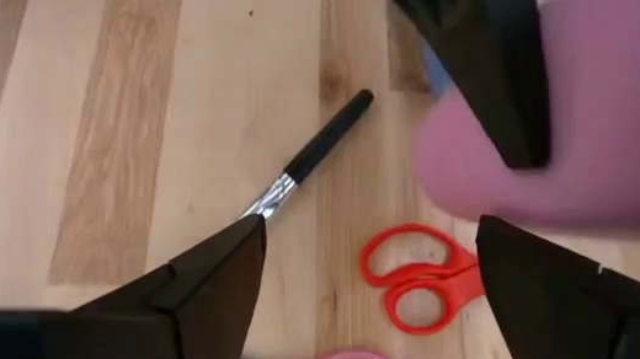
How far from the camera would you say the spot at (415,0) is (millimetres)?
About 97 mm.
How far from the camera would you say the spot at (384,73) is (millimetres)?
About 243 mm.
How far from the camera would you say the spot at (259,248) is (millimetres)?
About 100 mm.
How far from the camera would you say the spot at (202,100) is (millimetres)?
About 232 mm.
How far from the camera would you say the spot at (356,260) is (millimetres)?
About 215 mm.
